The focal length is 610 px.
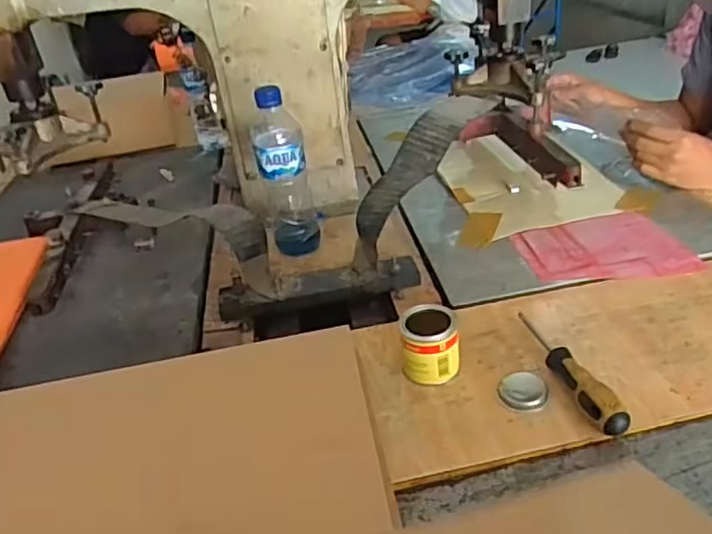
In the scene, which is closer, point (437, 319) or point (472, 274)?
point (437, 319)

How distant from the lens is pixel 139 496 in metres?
0.46

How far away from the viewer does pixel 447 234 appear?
0.84m

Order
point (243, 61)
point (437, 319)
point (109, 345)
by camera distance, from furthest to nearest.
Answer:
1. point (243, 61)
2. point (109, 345)
3. point (437, 319)

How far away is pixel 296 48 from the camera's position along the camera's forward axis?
2.797ft

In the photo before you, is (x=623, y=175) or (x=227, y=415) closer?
(x=227, y=415)

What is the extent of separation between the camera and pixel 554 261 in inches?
29.40

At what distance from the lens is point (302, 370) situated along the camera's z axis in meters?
0.56

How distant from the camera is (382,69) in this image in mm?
1579

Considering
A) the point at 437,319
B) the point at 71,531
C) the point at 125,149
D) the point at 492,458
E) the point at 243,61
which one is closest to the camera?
the point at 71,531

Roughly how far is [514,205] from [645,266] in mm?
227

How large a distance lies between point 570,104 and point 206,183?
0.70 meters

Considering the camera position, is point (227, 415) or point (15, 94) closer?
point (227, 415)

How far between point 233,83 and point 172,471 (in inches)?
22.23

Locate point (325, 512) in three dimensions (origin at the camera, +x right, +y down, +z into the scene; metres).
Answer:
(-0.022, 0.176, 0.444)

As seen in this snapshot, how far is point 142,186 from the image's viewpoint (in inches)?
44.63

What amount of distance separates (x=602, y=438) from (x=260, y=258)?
440 millimetres

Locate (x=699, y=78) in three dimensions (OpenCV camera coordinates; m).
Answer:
(0.689, -0.379, 1.195)

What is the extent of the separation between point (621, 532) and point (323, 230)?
0.63 m

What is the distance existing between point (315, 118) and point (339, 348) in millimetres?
433

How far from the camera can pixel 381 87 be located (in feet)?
4.78

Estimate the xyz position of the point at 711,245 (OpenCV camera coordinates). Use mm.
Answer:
(433, -26, 724)

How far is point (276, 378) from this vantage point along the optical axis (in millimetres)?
554
